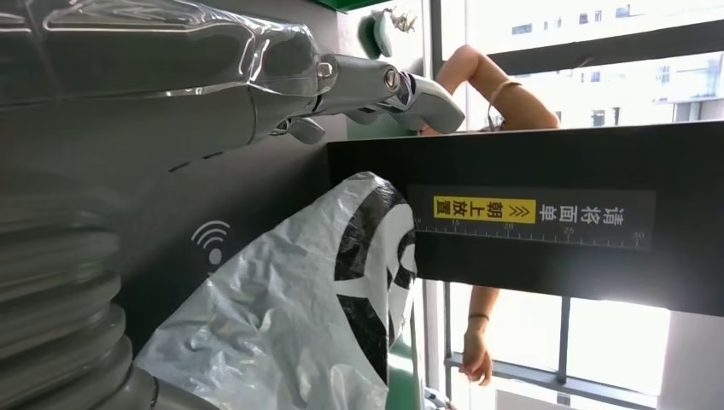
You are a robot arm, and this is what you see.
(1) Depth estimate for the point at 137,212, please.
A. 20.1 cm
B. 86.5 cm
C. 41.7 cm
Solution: A
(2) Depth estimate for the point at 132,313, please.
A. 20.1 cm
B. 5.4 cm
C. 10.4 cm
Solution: A
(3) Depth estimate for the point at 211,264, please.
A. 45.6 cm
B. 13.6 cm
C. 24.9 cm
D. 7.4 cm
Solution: C
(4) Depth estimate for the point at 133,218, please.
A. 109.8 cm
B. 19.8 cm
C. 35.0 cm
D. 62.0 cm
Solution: B
